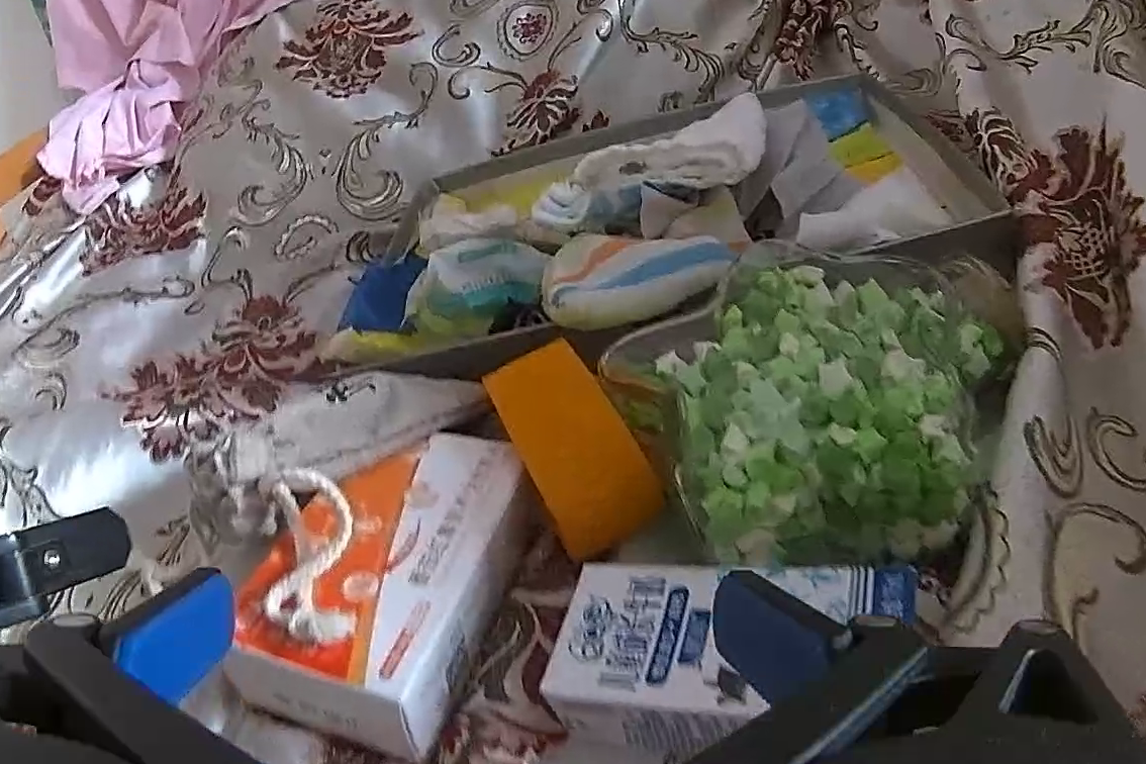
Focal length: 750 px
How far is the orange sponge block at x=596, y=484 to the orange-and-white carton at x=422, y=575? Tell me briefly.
My estimate is 7.0 cm.

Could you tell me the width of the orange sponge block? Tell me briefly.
Somewhere near 4.0 cm.

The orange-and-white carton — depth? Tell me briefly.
About 25.3 cm from the camera.

